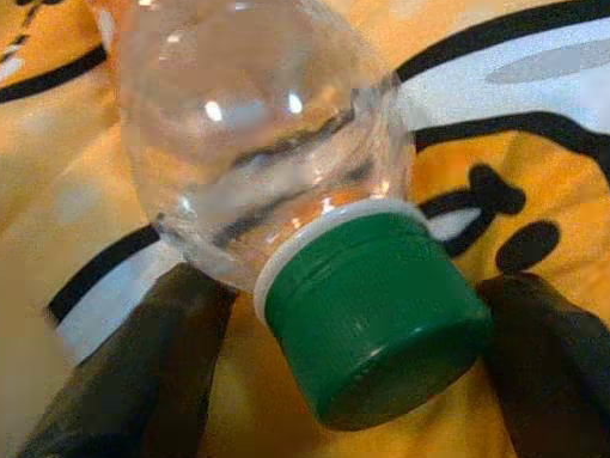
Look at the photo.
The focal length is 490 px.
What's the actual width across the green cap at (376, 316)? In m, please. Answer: approx. 0.029 m
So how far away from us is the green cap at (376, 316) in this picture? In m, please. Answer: approx. 0.066 m
